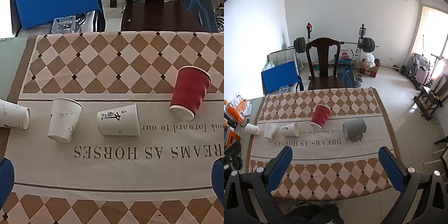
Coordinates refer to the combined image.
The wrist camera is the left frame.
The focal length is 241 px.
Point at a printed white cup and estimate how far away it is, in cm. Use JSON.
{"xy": [118, 120], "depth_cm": 52.0}
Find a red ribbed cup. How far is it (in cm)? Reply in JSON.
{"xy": [190, 93], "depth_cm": 54.4}
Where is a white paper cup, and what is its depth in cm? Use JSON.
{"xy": [10, 114], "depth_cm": 54.9}
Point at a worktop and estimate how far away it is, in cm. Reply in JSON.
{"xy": [0, 54], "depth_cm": 74.9}
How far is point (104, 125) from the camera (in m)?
0.527
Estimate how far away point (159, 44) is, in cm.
72.8
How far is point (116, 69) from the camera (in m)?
0.681
